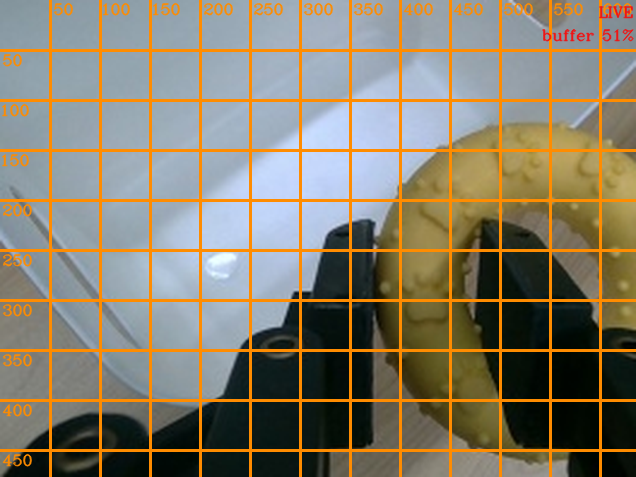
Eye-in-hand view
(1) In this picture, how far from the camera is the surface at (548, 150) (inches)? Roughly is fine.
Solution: About 3 inches.
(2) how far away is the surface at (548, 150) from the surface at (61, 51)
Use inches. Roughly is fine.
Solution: About 9 inches.
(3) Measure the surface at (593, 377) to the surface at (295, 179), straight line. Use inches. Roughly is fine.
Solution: About 11 inches.
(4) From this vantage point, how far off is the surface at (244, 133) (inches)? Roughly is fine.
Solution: About 13 inches.
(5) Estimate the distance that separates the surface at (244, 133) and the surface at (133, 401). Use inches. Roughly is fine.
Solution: About 7 inches.
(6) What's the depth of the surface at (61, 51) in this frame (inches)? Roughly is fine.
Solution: About 9 inches.
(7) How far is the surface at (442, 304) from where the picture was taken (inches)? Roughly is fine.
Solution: About 4 inches.
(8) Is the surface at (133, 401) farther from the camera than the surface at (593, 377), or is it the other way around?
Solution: The surface at (133, 401).
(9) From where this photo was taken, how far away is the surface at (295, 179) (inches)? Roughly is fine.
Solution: About 13 inches.
